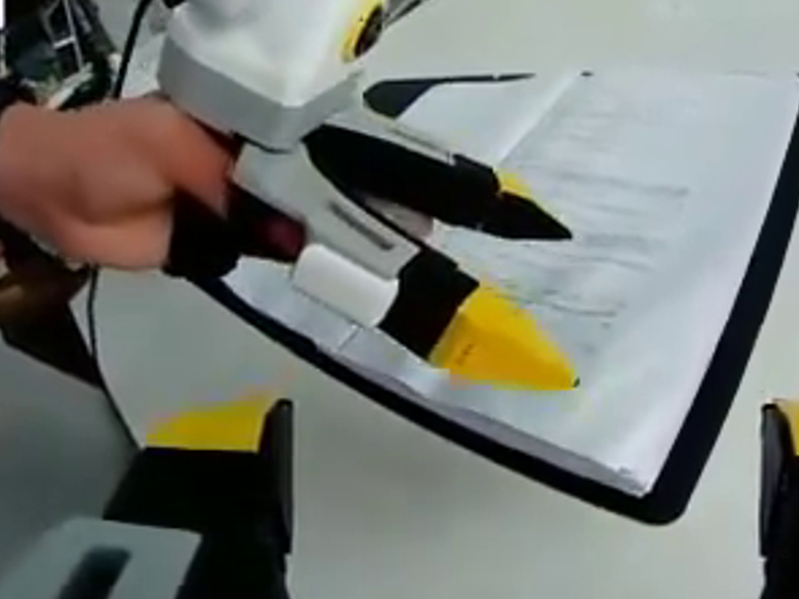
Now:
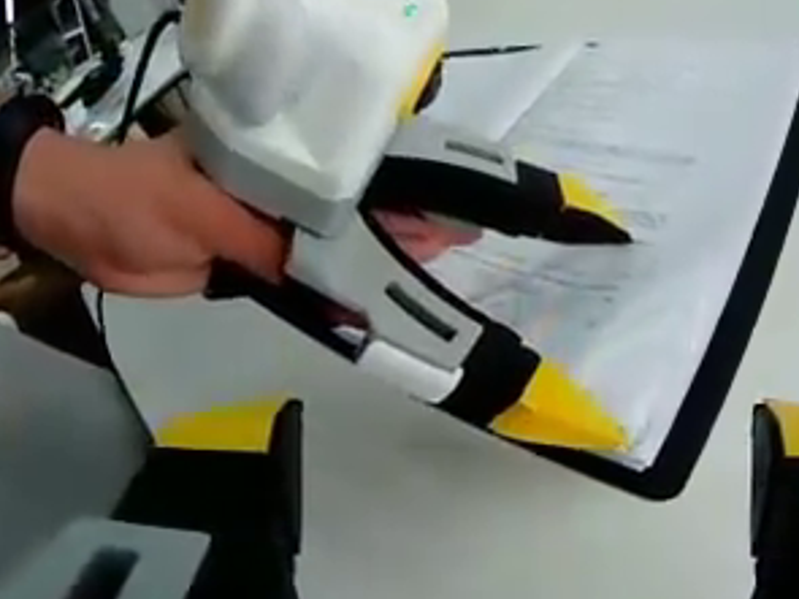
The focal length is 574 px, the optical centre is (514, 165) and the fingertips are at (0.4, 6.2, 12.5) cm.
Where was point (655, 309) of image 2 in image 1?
[653, 336]
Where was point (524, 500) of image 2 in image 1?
[521, 523]
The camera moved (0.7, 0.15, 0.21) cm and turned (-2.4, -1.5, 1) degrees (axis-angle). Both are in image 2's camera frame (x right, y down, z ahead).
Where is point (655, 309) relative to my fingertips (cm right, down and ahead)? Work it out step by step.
In image 1: (653, 336)
Lens distortion: too large to triangulate
Depth by eye: about 23.2 cm
Right of the camera: about 5.9 cm
Down from the camera: about 6.1 cm
From the fingertips = (right, down, depth) - fingertips = (5.9, 6.1, 23.2) - (0.4, 6.2, 12.5) = (5.5, -0.1, 10.7) cm
Would closing now pinch that exact spot? no
